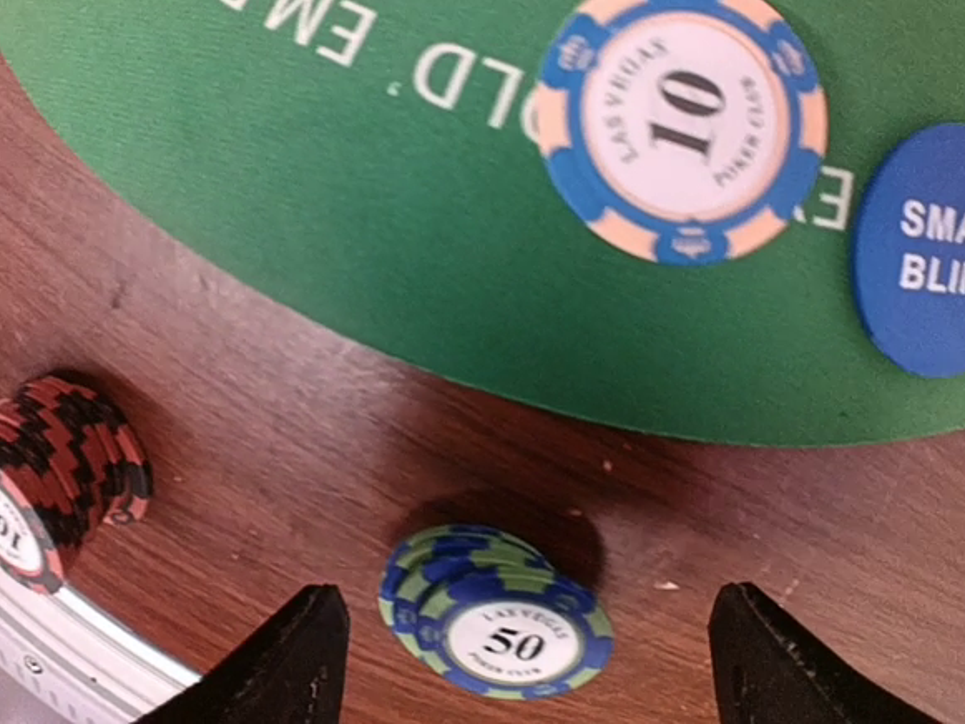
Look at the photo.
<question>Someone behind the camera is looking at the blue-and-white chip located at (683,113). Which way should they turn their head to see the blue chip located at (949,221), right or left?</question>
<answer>right</answer>
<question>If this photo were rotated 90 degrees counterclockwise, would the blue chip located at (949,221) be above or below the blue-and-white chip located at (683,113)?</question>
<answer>above</answer>
